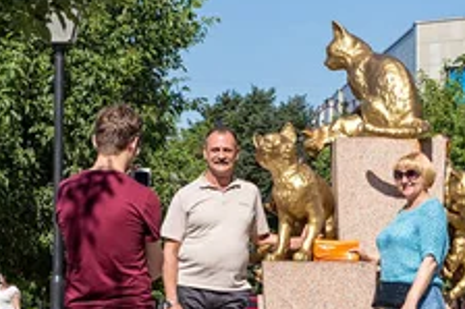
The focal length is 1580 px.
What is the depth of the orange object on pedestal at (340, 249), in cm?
1001.6
